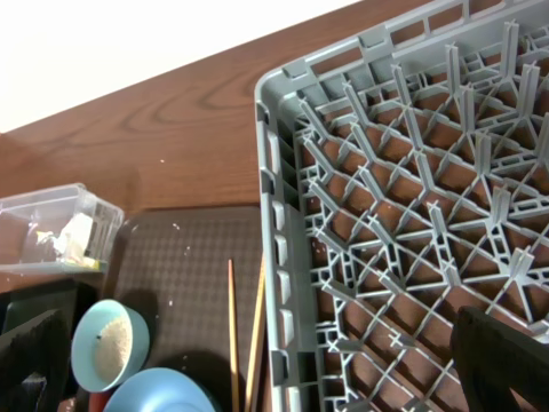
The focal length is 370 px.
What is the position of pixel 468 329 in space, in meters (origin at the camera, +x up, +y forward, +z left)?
(-0.026, 0.081, -0.042)

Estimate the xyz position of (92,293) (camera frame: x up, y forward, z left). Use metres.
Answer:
(-0.146, 0.609, 0.305)

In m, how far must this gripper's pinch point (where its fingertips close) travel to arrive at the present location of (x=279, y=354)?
0.27

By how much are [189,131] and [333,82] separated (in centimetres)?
28.1

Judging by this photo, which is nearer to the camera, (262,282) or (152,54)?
(262,282)

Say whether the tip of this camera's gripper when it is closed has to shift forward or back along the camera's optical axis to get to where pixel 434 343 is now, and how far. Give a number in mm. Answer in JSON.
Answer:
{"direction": "forward", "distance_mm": 261}

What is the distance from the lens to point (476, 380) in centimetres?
8.4

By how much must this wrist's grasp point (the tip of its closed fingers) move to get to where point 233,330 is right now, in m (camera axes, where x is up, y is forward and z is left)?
(-0.122, 0.372, 0.048)

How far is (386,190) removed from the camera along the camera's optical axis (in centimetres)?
43.2

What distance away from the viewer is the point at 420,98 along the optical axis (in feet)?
1.48

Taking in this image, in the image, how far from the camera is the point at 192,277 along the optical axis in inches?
20.71

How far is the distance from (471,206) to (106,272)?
1.778ft

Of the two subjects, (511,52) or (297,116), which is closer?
(511,52)

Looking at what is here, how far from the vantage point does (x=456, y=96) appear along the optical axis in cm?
42.6

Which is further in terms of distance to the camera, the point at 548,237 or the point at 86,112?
the point at 86,112

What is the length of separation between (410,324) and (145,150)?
532mm

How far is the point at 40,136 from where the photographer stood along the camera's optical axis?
2.924 feet

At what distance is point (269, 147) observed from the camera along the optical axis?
436 mm

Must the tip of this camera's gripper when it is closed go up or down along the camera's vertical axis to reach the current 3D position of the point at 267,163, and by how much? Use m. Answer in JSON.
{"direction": "up", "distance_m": 0.083}

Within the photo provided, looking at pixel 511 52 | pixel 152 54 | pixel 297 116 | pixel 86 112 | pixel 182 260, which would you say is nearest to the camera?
pixel 511 52

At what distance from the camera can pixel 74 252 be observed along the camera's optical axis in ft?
1.96

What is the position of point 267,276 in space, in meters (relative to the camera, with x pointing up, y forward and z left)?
(-0.069, 0.364, 0.007)

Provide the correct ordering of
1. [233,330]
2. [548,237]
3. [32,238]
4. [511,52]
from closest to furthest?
[548,237]
[511,52]
[233,330]
[32,238]

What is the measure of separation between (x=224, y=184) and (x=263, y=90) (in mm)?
163

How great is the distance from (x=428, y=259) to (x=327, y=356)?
0.486 feet

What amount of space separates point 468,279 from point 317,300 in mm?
157

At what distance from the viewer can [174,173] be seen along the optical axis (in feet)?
2.05
